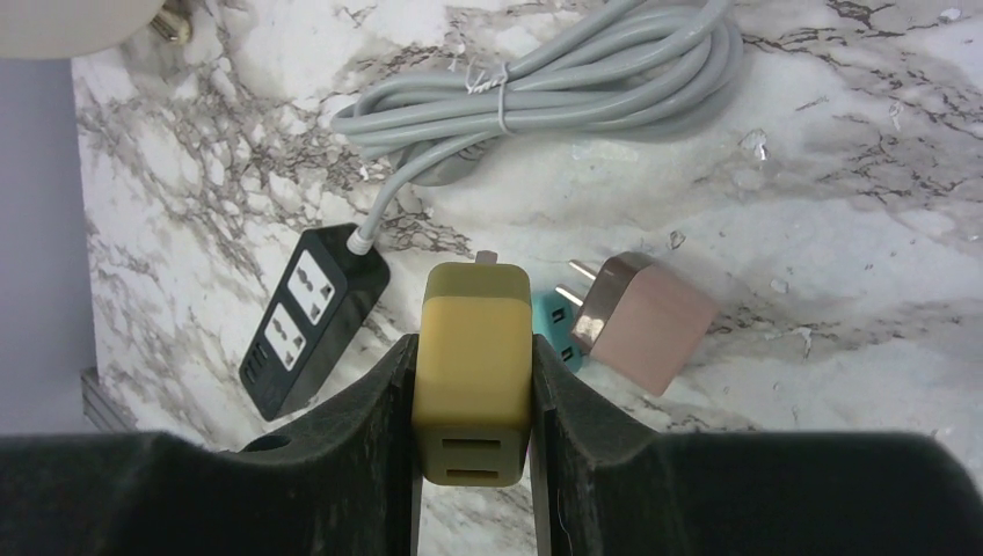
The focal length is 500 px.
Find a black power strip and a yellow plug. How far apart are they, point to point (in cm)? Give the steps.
Black power strip: pixel (333, 284), depth ≈ 28.4 cm
Yellow plug: pixel (472, 393), depth ≈ 11.4 cm
Gap across the image ≈ 8.9 cm
Depth gap = 28.4 - 11.4 = 17.0 cm
Straight-line distance = √(gap across the image² + depth gap²) = √(8.9² + 17.0²) = 19.2 cm
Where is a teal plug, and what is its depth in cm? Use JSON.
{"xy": [554, 313], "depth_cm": 22.5}
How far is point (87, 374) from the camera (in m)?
0.682
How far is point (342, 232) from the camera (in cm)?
29.7
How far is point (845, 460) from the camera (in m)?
0.032
